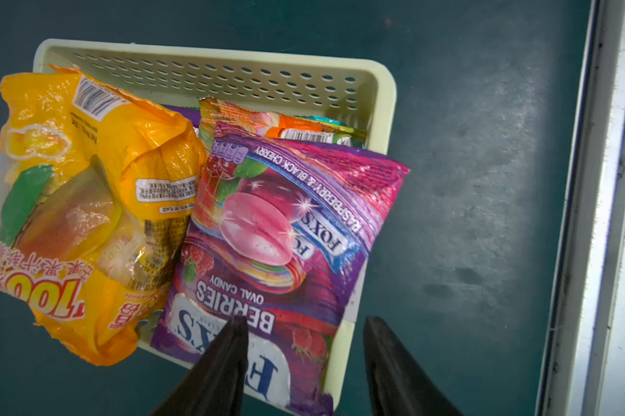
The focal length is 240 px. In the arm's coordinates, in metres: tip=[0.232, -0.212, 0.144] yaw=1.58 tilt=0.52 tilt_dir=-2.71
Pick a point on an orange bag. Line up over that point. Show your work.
Orange bag: at (77, 194)
Going straight down, the gripper lands at: (319, 298)
Offset right in the picture ≈ -0.151 m
Offset up in the picture ≈ 0.051 m
Picture right, in the arm's axes = (cos(yaw), sin(yaw)) = (cos(1.58), sin(1.58)) = (-0.009, 1.000)
Picture up, in the arm's axes = (-sin(yaw), cos(yaw)) = (-1.000, -0.009)
Move = offset right × picture right + offset up × picture up = -0.151 × (-0.009, 1.000) + 0.051 × (-1.000, -0.009) = (-0.050, -0.151) m
New position = tip + move = (0.232, -0.212) + (-0.050, -0.151) = (0.182, -0.363) m
Distance to move = √((-0.050)² + (-0.151)²) = 0.159 m
Lined up already (within 0.02 m)? 0.159 ≥ 0.02, so no
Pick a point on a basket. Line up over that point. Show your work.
Basket: at (226, 75)
Going straight down, the gripper lands at: (319, 298)
Offset right in the picture ≈ -0.074 m
Offset up in the picture ≈ 0.133 m
Picture right, in the arm's axes = (cos(yaw), sin(yaw)) = (cos(1.58), sin(1.58)) = (-0.009, 1.000)
Picture up, in the arm's axes = (-sin(yaw), cos(yaw)) = (-1.000, -0.009)
Move = offset right × picture right + offset up × picture up = -0.074 × (-0.009, 1.000) + 0.133 × (-1.000, -0.009) = (-0.132, -0.075) m
New position = tip + move = (0.232, -0.212) + (-0.132, -0.075) = (0.100, -0.287) m
Distance to move = √((-0.132)² + (-0.075)²) = 0.152 m
Lined up already (within 0.02 m)? 0.152 ≥ 0.02, so no
